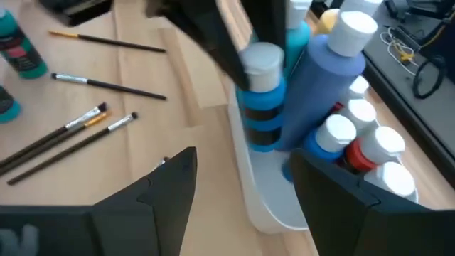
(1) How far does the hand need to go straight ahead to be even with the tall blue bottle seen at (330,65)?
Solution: 0.089 m
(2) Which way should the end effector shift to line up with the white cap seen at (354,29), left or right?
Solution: Right
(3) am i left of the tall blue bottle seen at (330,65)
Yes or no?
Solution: Yes
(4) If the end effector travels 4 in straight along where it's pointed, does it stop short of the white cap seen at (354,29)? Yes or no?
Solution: No
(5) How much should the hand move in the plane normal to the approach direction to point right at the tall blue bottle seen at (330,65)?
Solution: 0.071 m right, then 0.040 m up
